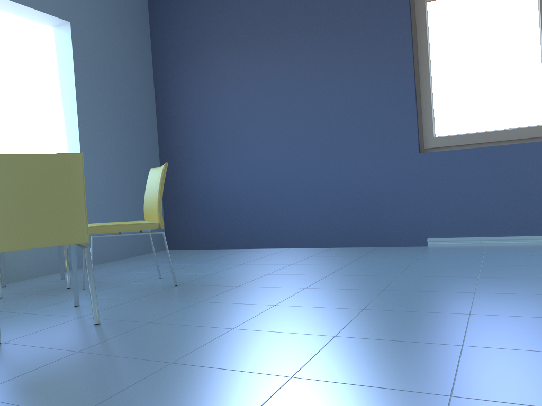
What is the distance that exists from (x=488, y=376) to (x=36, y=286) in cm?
275

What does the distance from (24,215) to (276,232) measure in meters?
2.55

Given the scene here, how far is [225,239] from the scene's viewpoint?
172 inches

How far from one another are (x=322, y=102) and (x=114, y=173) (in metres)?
1.90

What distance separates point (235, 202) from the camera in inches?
169

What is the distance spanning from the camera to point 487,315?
165cm

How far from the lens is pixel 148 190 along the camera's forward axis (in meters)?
2.86

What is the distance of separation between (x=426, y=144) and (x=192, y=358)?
9.04 ft

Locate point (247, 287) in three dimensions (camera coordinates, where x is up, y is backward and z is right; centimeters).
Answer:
(-44, -245, -12)

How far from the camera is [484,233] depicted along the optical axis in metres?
3.40

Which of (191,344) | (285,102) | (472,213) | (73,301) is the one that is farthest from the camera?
(285,102)

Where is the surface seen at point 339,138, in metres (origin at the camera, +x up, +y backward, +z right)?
(0.53, -3.84, 0.56)

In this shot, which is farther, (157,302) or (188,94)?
(188,94)

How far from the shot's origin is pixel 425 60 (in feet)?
11.7

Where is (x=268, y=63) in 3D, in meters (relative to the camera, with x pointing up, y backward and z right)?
(1.22, -4.09, -0.02)

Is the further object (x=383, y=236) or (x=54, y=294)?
(x=383, y=236)

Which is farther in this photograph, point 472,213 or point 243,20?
point 243,20

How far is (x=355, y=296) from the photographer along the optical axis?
2.09 m

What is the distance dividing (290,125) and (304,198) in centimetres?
64

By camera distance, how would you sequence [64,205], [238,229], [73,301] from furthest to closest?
[238,229] → [73,301] → [64,205]

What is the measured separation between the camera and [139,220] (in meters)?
4.37

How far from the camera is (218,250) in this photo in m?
4.34

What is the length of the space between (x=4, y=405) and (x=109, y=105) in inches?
131
